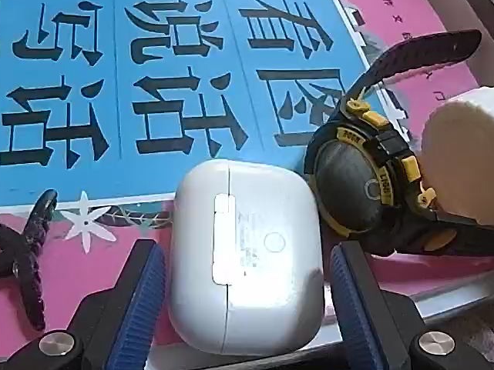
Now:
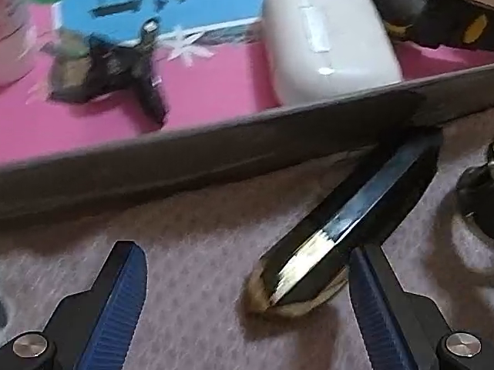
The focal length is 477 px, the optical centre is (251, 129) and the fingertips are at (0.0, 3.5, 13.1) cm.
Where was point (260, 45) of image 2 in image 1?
[168, 242]
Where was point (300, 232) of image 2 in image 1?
out of view
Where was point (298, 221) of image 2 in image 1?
out of view
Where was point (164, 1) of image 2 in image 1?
[77, 154]
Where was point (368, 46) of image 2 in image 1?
[285, 279]
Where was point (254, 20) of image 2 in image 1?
[172, 199]
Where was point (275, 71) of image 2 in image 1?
[171, 293]
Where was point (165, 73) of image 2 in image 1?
[56, 258]
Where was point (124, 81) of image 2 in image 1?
[5, 271]
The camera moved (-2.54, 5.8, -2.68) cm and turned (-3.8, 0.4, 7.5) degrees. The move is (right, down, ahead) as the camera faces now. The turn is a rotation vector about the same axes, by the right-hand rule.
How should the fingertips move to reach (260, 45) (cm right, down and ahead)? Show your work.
In image 1: (168, 242)
Lens distortion: small
Without the rotation = (168, 242) rotated by (3.8, -0.4, -7.5) degrees = (179, 219)
Shift in y = 219 - 45 = 174 px
Pixels from centre = 219 - 129 = 90 px
Depth = (focal length × move down - pixels from centre × move ahead) / shift = (477 × 5.8 - 90 × (-2.68)) / 174 = (2766.6 - (-241.2)) / 174 = 3007.8 / 174 = 17.3 cm
Right of the camera = (x - centre x) × depth / focal length = (260 - 251) × 17.3 / 477 = 0.3 cm
Down from the camera = (y - centre y) × depth / focal length = (45 - 129) × 17.3 / 477 = -3.0 cm
From the fingertips = (right, down, depth) - fingertips = (0.3, -3.0, 17.3) - (0.0, 3.5, 13.1) = (0.3, -6.5, 4.2) cm
Is that point where the fingertips would close? no
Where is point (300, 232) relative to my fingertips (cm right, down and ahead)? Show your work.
In image 1: out of view, so can't triangulate
Depth by eye ≈ 13.5 cm
Right of the camera = (x - centre x) × depth / focal length = (300 - 251) × 13.5 / 477 = 1.4 cm
Down from the camera = (y - centre y) × depth / focal length = (232 - 129) × 13.5 / 477 = 2.9 cm
From the fingertips = (right, down, depth) - fingertips = (1.4, 2.9, 13.5) - (0.0, 3.5, 13.1) = (1.4, -0.6, 0.4) cm
Is that point where the fingertips would close? maybe
